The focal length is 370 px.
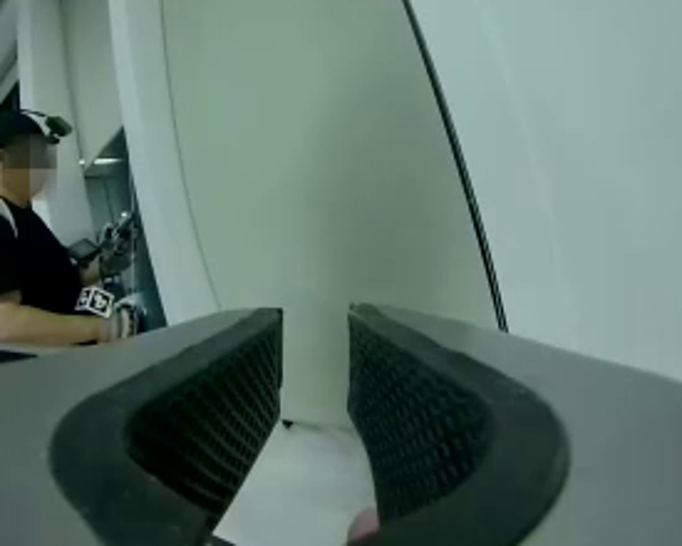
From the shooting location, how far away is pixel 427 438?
91mm

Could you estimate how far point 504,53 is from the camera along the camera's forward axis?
0.48 metres

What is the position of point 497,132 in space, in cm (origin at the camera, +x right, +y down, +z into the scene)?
(24.7, -20.1, 53.3)

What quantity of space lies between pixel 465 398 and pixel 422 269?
77.7cm

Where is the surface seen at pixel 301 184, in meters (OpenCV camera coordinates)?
(-0.100, -0.216, 0.926)

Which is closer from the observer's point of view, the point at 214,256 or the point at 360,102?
the point at 360,102

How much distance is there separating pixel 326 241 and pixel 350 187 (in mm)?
154

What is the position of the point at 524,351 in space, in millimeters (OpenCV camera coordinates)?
(43, 20, 90)

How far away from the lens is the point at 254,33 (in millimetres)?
857

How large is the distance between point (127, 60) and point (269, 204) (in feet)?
1.97

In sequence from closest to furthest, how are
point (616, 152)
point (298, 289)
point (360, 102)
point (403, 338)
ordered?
point (403, 338), point (616, 152), point (360, 102), point (298, 289)

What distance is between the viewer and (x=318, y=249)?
3.131 feet

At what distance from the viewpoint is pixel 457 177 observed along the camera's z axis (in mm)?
746

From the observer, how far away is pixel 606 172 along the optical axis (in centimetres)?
48.3

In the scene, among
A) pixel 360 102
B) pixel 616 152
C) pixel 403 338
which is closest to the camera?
pixel 403 338

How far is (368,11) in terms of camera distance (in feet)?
2.32

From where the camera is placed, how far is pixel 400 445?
10.1 cm

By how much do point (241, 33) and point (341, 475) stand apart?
129.3cm

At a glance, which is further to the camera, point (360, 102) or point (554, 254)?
point (360, 102)

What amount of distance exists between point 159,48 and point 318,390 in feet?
3.70

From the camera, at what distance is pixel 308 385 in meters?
1.13

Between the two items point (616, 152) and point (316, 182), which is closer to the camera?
point (616, 152)

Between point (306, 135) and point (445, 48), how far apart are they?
44.8cm
